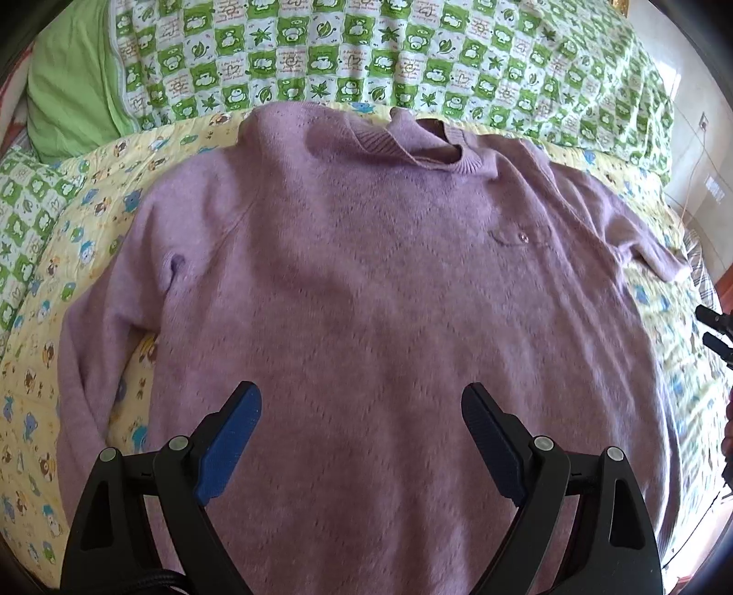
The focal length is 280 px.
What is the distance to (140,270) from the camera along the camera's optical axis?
0.188 meters

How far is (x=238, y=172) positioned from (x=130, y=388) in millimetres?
234

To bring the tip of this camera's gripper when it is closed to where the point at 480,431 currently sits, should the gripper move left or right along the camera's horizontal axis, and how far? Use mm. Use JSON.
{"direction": "right", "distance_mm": 43}

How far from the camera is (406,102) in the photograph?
1.086ft

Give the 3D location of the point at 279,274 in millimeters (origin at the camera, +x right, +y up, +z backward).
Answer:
(-64, 25, -217)

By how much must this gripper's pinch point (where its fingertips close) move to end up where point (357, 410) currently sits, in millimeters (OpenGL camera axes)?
(-2, -32, -43)

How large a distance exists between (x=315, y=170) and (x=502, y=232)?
0.655 ft

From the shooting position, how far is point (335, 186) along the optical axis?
262mm

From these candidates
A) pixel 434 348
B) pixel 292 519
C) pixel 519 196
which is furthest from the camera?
pixel 519 196

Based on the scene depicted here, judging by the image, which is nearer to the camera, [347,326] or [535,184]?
[347,326]

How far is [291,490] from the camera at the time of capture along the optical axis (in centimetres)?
14.5

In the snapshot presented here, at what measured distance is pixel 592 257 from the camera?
0.793 ft

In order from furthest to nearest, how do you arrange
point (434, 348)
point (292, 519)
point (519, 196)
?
point (519, 196) > point (434, 348) > point (292, 519)

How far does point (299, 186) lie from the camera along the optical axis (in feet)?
0.827

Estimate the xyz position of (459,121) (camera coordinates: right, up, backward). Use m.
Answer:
(0.154, 0.288, -0.351)

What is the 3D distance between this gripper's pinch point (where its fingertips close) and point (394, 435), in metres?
0.063

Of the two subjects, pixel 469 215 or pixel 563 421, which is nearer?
pixel 563 421

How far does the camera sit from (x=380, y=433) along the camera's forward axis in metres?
0.167

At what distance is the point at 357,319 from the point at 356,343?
1.9 centimetres

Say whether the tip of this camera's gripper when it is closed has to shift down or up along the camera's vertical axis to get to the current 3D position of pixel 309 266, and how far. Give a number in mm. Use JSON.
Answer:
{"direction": "up", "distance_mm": 67}

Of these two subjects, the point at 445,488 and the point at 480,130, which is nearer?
the point at 445,488

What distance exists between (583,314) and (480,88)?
35.3 centimetres

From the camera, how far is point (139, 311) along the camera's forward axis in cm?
18.4

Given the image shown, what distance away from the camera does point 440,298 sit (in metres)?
0.214

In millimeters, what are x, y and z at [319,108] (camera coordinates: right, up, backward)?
(-47, 226, -263)

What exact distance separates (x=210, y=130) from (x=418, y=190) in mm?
328

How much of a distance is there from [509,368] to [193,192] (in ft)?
1.056
